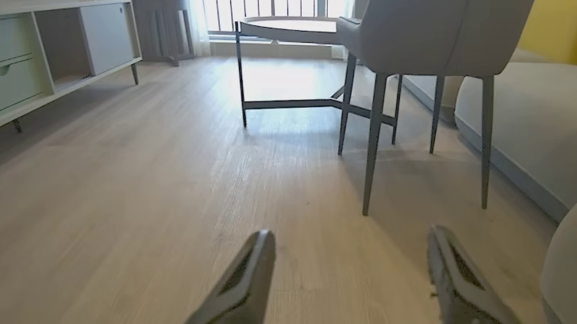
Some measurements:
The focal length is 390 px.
<question>In this image, which is closer: the small table located at 287,31 or the spot at pixel 271,194?</question>
<answer>the spot at pixel 271,194</answer>
<question>is the camera less than 200 cm away from the spot at pixel 164,319
(yes/no)</question>
<answer>yes</answer>
<question>I want to know how far the spot at pixel 353,303 is from the camera. I need it in centimetres.</question>
<answer>about 80.9 cm</answer>
<question>How much farther from the viewer is the spot at pixel 401,117 than the spot at pixel 456,140? I need it in centimetres.</question>
<answer>about 33.7 cm</answer>
<question>Distance of the spot at pixel 401,117 relative to the small table located at 287,31? I need it in centimetres.</question>
<answer>about 81.3 cm</answer>
<question>What's the distance to the spot at pixel 521,257 from the camera position? I need it in centimetres.</question>
<answer>about 89.6 cm</answer>
